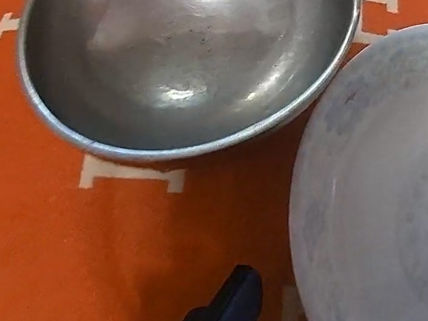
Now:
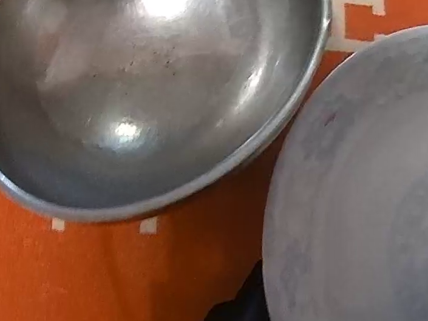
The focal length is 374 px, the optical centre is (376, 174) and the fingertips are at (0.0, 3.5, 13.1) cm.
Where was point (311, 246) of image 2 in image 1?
[329, 208]
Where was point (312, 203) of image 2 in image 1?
[333, 170]
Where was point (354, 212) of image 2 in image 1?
[367, 181]
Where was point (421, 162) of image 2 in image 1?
[426, 143]
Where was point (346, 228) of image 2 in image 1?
[361, 194]
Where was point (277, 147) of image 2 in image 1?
[306, 118]
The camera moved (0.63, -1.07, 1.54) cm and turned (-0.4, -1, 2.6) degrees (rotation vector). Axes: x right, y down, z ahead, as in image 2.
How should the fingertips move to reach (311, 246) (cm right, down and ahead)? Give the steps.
Same point in image 1: (329, 208)
Lens distortion: small
With the camera's turn undone = (329, 208) rotated by (0.4, 1, -2.6) degrees = (337, 207)
Shift in y = 207 - 246 = -39 px
Pixels from centre = 207 - 174 = 33 px
Depth = (focal length × move down - pixels from centre × move ahead) / shift = (374 × (-1.07) - 33 × 1.54) / (-39) = (-400.18 - 50.82) / (-39) = -451 / (-39) = 11.6 cm
Right of the camera = (x - centre x) × depth / focal length = (311 - 376) × 11.6 / 374 = -2.0 cm
Down from the camera = (y - centre y) × depth / focal length = (246 - 174) × 11.6 / 374 = 2.2 cm
Offset = (right, down, depth) - fingertips = (-2.0, 2.2, 11.6) - (0.0, 3.5, 13.1) = (-2.0, -1.3, -1.5) cm
Is that point where the fingertips would close? maybe
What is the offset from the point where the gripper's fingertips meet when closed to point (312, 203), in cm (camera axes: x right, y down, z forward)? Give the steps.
Same point in image 1: (333, 170)
Lens distortion: small
With the camera's turn undone = (333, 170) rotated by (0.4, 1, -2.6) degrees = (339, 169)
Shift in y = 169 - 203 = -34 px
Pixels from centre = 169 - 174 = -5 px
Depth = (focal length × move down - pixels from centre × move ahead) / shift = (374 × (-1.07) - (-5) × 1.54) / (-34) = (-400.18 - (-7.7)) / (-34) = -392.48 / (-34) = 11.5 cm
Right of the camera = (x - centre x) × depth / focal length = (312 - 376) × 11.5 / 374 = -2.0 cm
Down from the camera = (y - centre y) × depth / focal length = (203 - 174) × 11.5 / 374 = 0.9 cm
Offset = (right, down, depth) - fingertips = (-2.0, 0.9, 11.5) - (0.0, 3.5, 13.1) = (-2.0, -2.6, -1.6) cm
Is that point where the fingertips would close? no
